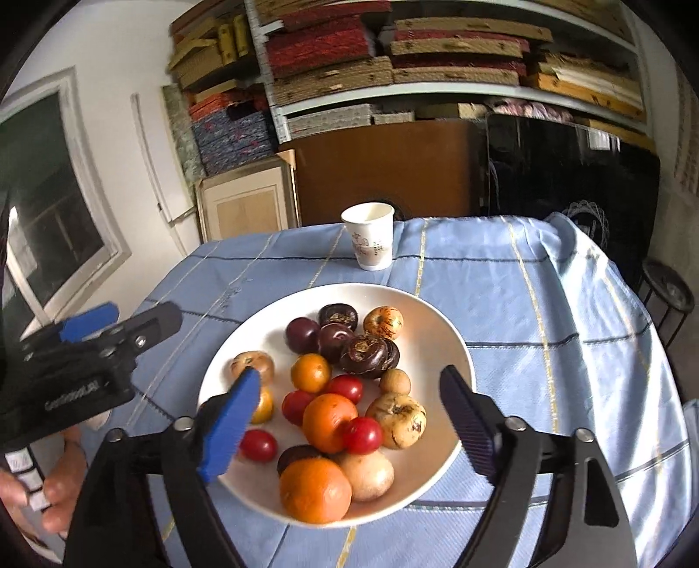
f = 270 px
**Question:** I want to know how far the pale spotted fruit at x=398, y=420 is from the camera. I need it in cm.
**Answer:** 17.5 centimeters

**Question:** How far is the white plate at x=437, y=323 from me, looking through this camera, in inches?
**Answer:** 10.0 inches

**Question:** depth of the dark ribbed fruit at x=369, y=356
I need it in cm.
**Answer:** 22.1 centimeters

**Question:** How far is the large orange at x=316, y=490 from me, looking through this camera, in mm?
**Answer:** 123 millimeters

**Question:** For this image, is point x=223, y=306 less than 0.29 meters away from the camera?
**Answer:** no

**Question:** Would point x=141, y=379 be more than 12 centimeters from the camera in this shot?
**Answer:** yes

